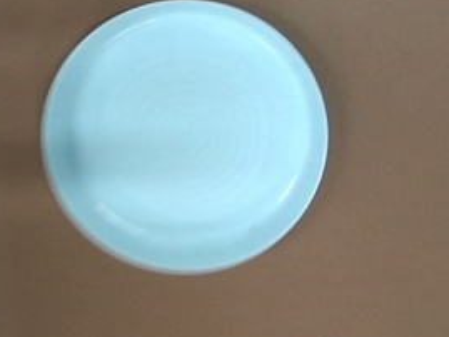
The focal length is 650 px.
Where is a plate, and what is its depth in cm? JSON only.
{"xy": [184, 117], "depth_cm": 43.5}
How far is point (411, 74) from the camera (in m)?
0.418
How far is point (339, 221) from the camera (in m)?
0.448
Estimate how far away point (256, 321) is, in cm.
47.3
